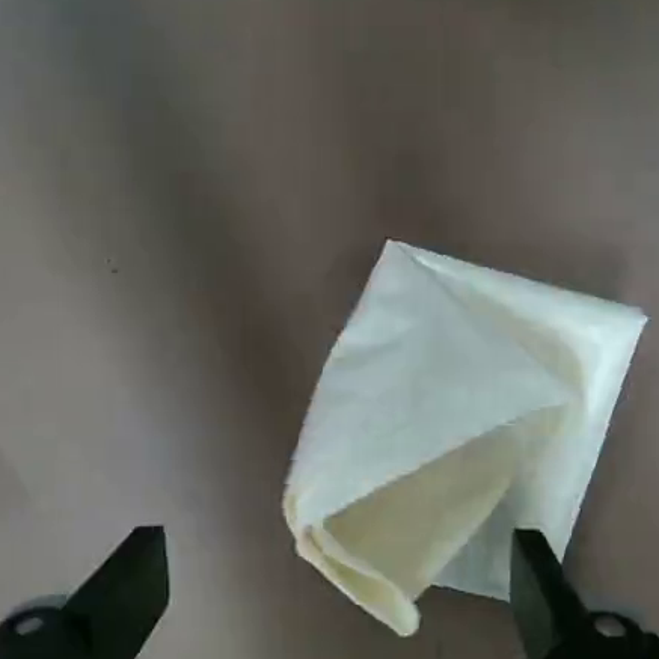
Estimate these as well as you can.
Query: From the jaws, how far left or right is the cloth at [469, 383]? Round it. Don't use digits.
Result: right: seven centimetres
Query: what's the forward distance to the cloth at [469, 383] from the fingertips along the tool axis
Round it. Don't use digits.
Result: twenty-three centimetres
